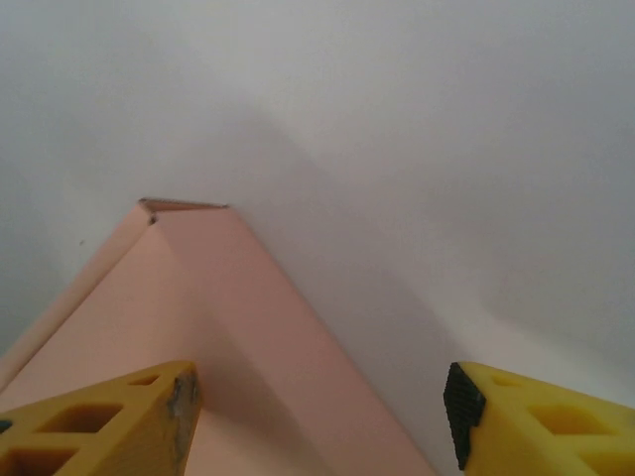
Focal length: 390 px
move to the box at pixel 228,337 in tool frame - 0.023 m left; 0.010 m up; 0.005 m forward.
